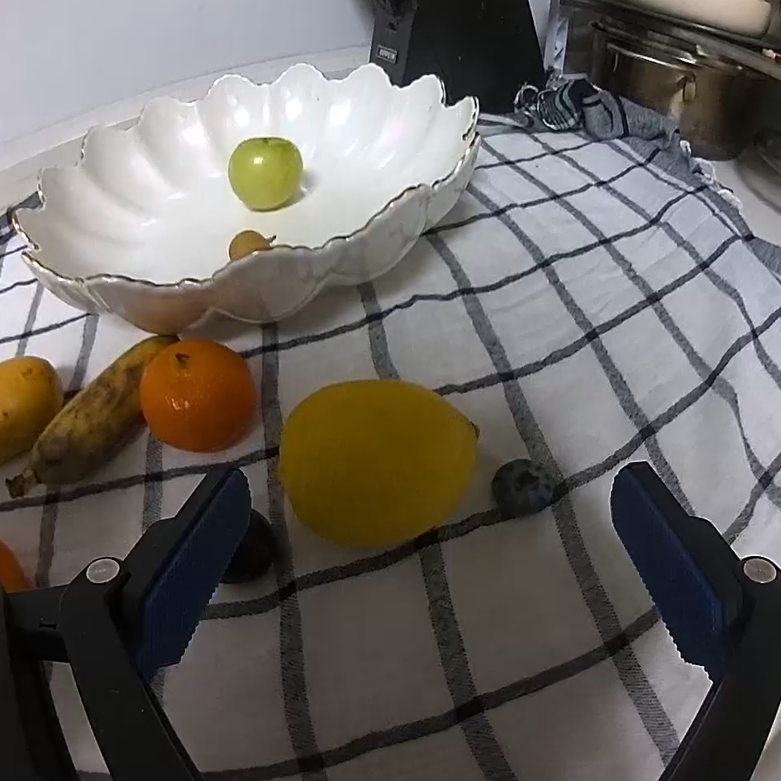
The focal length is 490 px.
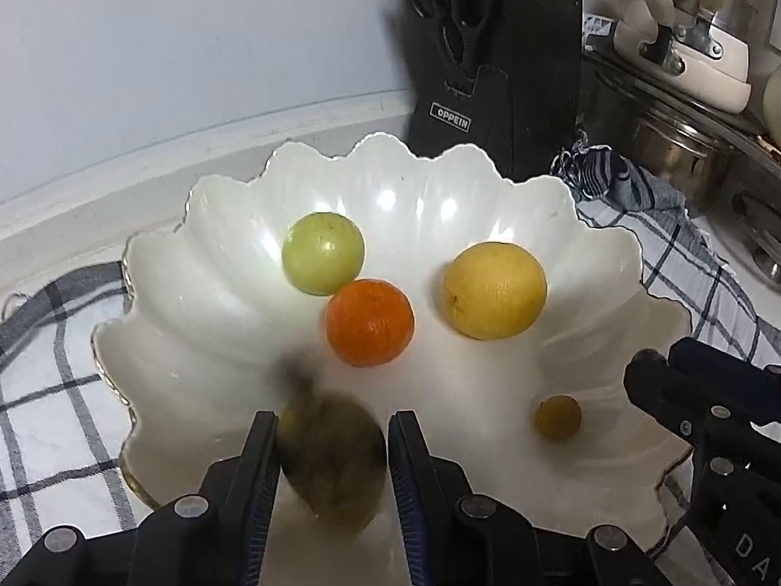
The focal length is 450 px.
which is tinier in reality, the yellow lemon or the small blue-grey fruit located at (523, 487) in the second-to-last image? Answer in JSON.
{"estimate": "small blue-grey fruit"}
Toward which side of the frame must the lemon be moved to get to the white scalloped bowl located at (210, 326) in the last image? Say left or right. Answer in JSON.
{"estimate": "left"}
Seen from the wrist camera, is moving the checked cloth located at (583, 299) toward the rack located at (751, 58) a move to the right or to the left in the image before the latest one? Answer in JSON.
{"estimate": "right"}
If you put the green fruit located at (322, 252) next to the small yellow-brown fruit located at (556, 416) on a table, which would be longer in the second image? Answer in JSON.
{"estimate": "green fruit"}
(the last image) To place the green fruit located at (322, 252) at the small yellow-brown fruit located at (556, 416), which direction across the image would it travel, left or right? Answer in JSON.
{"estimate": "right"}
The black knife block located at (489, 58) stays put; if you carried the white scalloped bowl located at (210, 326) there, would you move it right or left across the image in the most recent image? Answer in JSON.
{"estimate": "right"}
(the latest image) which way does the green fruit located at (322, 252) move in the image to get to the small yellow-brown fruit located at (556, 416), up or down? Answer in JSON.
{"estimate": "down"}
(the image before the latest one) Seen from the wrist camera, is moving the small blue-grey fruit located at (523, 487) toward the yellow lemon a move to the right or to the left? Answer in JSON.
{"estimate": "left"}
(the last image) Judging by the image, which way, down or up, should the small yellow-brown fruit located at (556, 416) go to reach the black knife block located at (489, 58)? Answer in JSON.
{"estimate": "up"}
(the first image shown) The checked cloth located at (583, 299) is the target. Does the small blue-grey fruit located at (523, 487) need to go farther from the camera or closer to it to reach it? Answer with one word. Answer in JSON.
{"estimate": "farther"}
